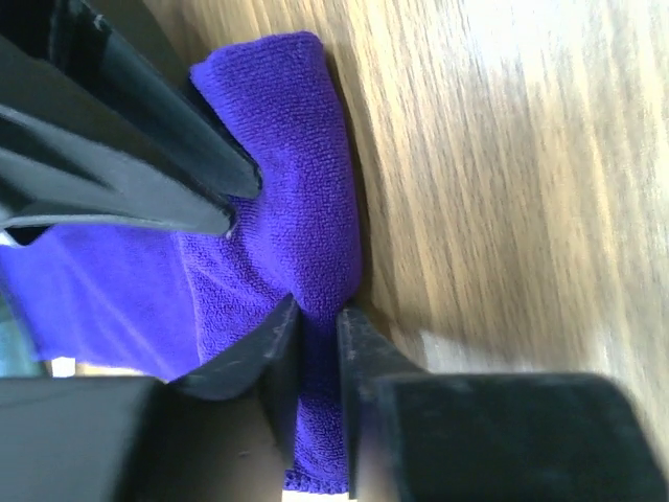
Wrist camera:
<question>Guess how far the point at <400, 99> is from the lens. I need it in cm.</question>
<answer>Somewhere near 12.1 cm.</answer>
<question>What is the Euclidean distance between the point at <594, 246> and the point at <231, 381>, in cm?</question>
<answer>The distance is about 9.5 cm.</answer>
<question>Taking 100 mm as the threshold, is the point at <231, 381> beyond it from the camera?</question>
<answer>No</answer>
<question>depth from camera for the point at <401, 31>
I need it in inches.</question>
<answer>4.5 in from the camera.</answer>
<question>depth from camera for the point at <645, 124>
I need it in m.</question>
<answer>0.092 m, roughly.</answer>
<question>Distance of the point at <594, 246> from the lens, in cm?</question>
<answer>Close to 10.6 cm.</answer>
